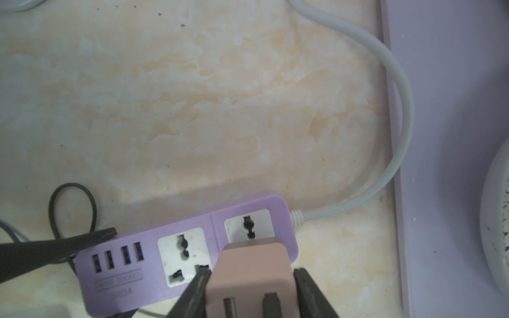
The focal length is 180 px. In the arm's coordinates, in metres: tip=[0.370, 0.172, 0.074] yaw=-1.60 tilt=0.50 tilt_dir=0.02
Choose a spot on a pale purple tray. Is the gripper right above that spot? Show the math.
Pale purple tray: at (448, 39)
Where the gripper would land: (253, 265)
Error right in the image ≈ 0.164 m
Error up in the image ≈ 0.154 m
Image right, in the arm's axes = (cos(yaw), sin(yaw)) = (cos(-1.60), sin(-1.60)) = (-0.029, -1.000)
Image up, in the arm's axes = (-sin(yaw), cos(yaw)) = (1.000, -0.029)
Move = error right · image right + error up · image up = 0.164 · (-0.029, -1.000) + 0.154 · (1.000, -0.029) = (0.149, -0.168) m
Goal = tip + move = (0.370, 0.172) + (0.149, -0.168) = (0.519, 0.004) m
Distance to move = √(0.149² + (-0.168)²) = 0.225 m
Lined up (within 0.02 m)? 0.225 ≥ 0.02, so no
